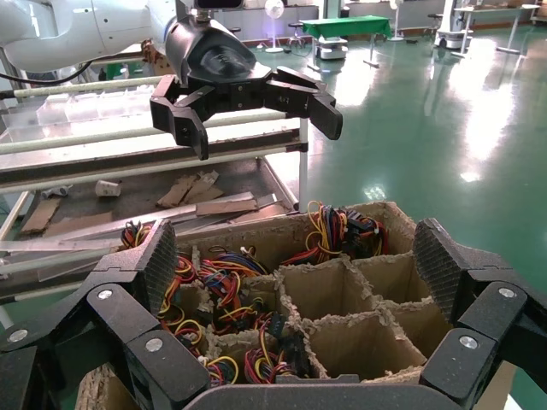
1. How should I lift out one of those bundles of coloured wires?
Gently, without snagging or tugging the wires
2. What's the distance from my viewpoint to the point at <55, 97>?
Approximately 145.4 cm
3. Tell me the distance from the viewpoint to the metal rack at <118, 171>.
Approximately 107.6 cm
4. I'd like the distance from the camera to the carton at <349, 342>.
Approximately 40.7 cm
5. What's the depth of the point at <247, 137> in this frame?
Approximately 117.0 cm
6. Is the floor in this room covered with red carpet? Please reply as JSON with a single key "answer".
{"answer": "no"}
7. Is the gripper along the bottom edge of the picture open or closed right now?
The gripper is open, with its two fingers spread wide apart.
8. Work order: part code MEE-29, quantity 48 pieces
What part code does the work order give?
MEE-29
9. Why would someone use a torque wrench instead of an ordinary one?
A torque wrench lets you tighten a bolt to a set torque, so it's neither too loose nor too tight.
